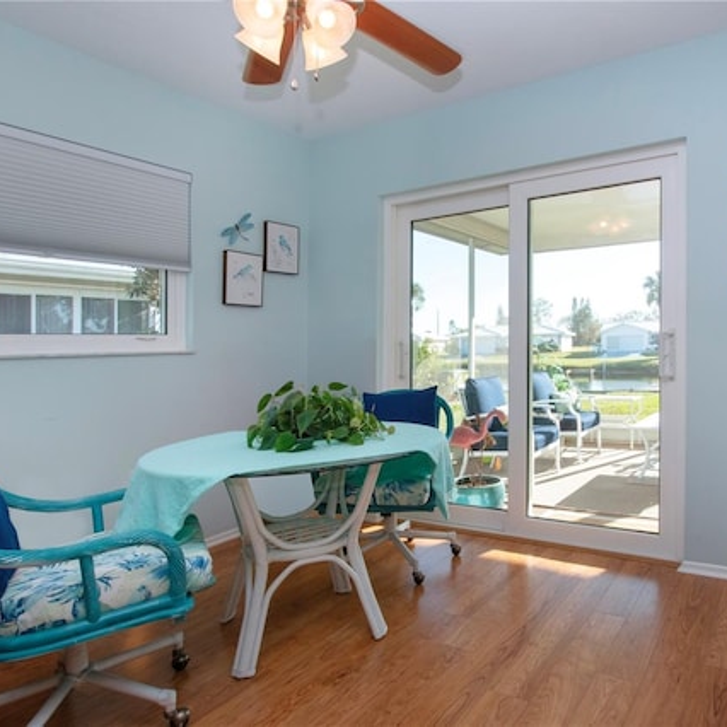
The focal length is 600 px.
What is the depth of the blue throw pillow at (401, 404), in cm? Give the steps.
Opposite edges: (364, 408), (438, 405)
Actual size: about 39.6 cm
Size in pixels = sqrt((438 - 364)^2 + (408 - 405)^2) = 74 px
Distance from the camera = focal length * actual size / size in pixels = 600 * 39.6 / 74 = 321.1 cm
